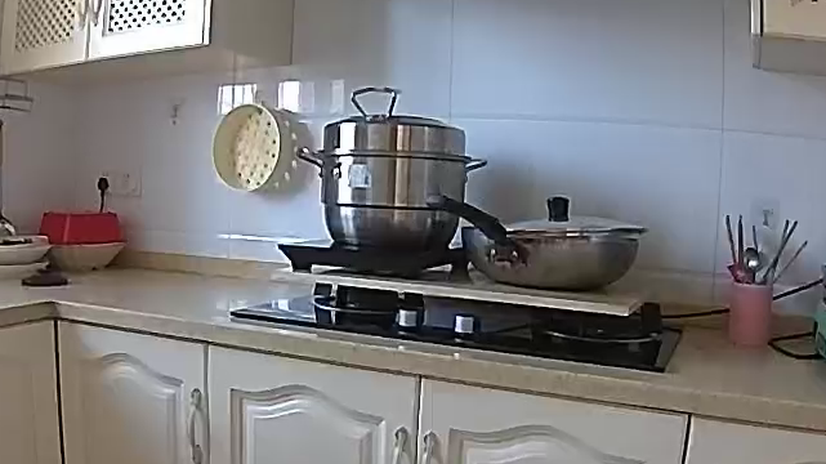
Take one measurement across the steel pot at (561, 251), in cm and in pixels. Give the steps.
Physical span ≈ 30.2 cm
Edges: (464, 244), (639, 244)
Span in the image = 639 − 464 = 175 px
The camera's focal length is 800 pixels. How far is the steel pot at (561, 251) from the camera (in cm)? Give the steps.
Distance = focal length × physical span ÷ span in the image = 800 × 30.2 ÷ 175 = 138.1 cm
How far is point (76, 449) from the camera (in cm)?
160.2
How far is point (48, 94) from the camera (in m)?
2.126
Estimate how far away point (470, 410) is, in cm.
116.8
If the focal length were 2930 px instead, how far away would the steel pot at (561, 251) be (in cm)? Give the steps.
Distance = focal length × physical span ÷ span in the image = 2930 × 30.2 ÷ 175 = 505.6 cm
